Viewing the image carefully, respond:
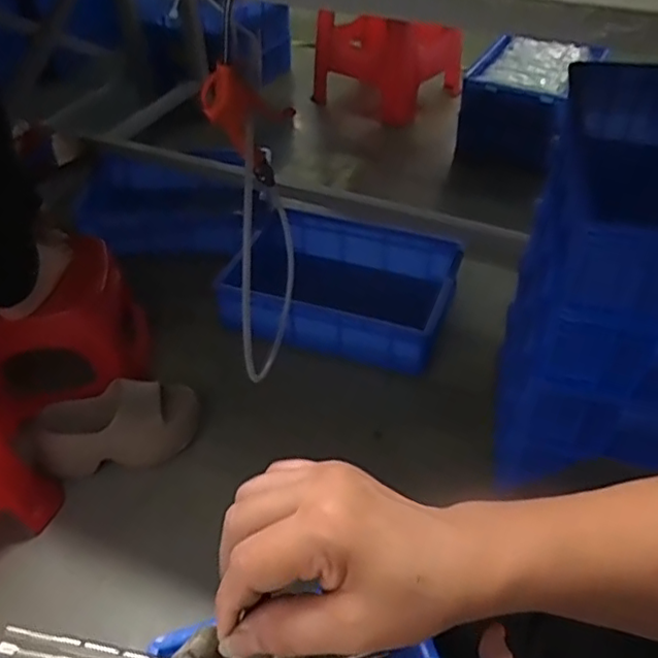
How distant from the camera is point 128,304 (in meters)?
1.08

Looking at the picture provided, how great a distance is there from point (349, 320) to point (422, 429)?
22.5 cm

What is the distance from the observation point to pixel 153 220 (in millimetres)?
1446

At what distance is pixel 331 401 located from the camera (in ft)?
3.46

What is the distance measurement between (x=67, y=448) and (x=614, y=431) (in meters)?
0.73

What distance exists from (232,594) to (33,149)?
140.0 cm

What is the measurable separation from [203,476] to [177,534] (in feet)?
0.29

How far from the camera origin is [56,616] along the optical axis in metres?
0.84

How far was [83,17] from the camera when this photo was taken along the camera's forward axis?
1.65m

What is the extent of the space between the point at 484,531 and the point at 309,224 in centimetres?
110.4

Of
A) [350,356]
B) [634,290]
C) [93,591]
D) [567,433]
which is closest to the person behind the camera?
[634,290]

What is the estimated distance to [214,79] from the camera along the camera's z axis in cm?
64.3

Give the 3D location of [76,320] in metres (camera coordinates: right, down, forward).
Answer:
(-0.390, -0.014, 0.987)

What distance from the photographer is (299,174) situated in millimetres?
1712

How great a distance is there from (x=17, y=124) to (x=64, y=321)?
2.197ft

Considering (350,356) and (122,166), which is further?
(122,166)

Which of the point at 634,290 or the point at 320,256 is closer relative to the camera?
the point at 634,290

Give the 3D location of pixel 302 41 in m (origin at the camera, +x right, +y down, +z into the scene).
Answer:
(-0.088, -0.965, 2.148)

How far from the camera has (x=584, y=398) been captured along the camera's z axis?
678 mm

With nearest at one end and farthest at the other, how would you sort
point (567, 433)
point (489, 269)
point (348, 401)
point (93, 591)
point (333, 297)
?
1. point (567, 433)
2. point (93, 591)
3. point (348, 401)
4. point (489, 269)
5. point (333, 297)

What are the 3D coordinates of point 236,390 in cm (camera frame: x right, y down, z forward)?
(-15.2, 10.1, 105.5)

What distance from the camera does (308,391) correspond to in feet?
3.48

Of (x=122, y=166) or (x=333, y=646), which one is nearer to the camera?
(x=333, y=646)
